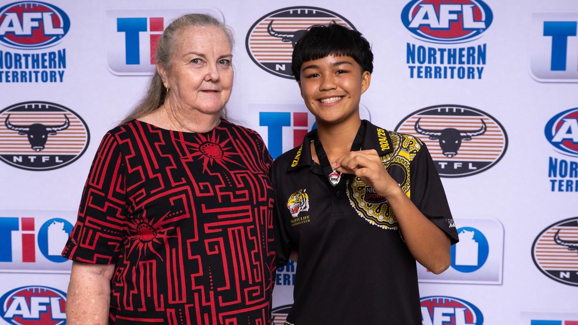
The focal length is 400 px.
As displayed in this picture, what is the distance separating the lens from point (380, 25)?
1456 millimetres

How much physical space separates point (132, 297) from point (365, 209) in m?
0.58

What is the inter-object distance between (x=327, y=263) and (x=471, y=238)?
0.79 meters

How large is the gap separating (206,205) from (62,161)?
0.94 metres

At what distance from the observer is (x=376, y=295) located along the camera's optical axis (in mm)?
920

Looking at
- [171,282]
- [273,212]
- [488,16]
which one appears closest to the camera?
[171,282]

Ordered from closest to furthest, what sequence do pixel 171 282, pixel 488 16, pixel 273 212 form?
pixel 171 282
pixel 273 212
pixel 488 16

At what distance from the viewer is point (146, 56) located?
1.52 meters

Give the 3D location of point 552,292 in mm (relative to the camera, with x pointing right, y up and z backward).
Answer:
(984, -485, -1485)

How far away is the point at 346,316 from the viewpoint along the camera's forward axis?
93 centimetres

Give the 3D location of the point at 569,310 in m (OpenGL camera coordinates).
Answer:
(1.05, -0.55, -1.49)

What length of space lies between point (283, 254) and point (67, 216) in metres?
0.97

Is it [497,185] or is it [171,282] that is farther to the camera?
[497,185]

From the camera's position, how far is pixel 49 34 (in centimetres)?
155

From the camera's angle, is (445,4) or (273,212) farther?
(445,4)

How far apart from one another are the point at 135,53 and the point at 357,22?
2.77 feet

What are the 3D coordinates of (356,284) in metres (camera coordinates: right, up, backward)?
(0.16, -0.28, -0.93)

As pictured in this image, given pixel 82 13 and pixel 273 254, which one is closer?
pixel 273 254

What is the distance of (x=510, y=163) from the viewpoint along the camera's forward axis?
1455 millimetres

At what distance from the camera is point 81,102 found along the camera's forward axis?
1.55 m

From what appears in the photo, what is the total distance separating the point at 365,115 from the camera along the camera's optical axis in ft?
4.86

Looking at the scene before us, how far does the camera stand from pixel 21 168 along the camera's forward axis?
158cm

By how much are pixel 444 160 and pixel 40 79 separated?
1.59m
